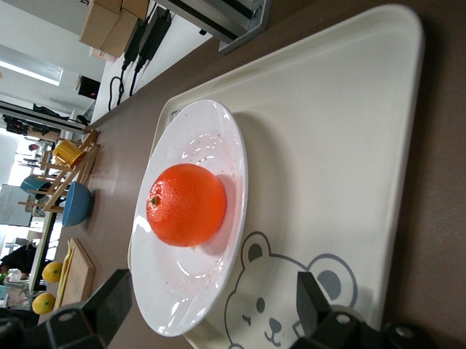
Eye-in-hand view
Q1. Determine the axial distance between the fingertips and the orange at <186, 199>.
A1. I'd say 6.6 centimeters.

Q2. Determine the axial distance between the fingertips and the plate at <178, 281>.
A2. I'd say 12.3 centimeters.

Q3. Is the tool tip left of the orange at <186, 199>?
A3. No.

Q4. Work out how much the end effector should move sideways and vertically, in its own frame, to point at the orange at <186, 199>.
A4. Shift 2.7 centimeters left and 3.3 centimeters up.

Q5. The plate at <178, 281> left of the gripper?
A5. Yes.

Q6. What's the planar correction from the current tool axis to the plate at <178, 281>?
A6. It's 4.7 centimeters left and 6.6 centimeters down.

